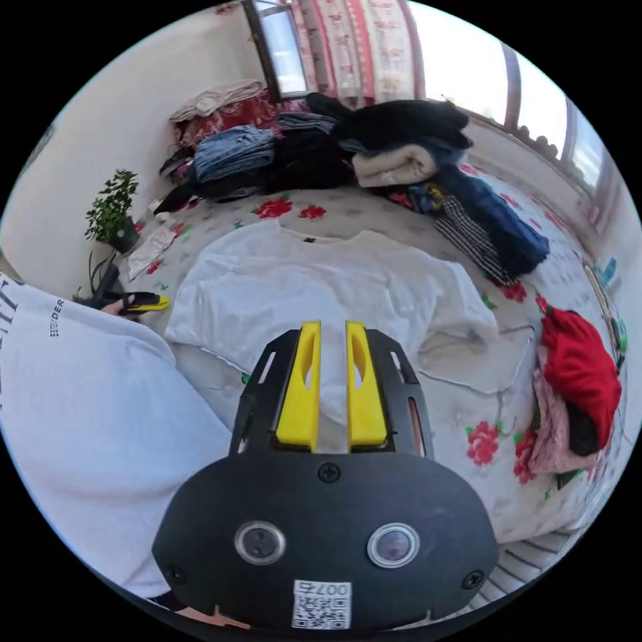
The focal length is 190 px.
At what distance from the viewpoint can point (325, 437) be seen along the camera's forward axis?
301mm

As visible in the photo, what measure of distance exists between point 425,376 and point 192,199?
1535 mm

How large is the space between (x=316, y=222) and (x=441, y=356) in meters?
0.55

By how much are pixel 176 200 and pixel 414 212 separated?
57.85 inches

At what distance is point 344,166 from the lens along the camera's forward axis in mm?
595

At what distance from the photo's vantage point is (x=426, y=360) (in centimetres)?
34.3

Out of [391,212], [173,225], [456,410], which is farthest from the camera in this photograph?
[173,225]

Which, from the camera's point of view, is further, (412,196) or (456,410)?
(412,196)

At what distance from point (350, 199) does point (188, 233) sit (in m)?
0.75

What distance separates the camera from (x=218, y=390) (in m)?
0.35

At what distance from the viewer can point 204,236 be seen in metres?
0.65

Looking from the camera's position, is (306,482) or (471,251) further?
(471,251)

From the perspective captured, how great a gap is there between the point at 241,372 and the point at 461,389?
457 mm

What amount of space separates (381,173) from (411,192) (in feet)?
0.41

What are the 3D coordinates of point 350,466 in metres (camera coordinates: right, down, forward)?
(0.008, 0.040, 0.045)

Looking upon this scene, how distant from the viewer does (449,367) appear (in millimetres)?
330

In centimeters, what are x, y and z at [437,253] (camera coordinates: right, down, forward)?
(34.0, -21.9, 46.5)

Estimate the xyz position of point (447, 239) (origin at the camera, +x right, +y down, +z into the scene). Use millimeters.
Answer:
(403, -283, 487)

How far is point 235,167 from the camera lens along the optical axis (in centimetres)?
58.2

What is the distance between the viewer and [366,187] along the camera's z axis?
2.183 feet

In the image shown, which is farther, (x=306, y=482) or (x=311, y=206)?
(x=311, y=206)

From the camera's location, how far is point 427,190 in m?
0.46

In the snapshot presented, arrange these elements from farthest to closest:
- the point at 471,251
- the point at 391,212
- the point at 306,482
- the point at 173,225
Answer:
the point at 173,225, the point at 391,212, the point at 471,251, the point at 306,482
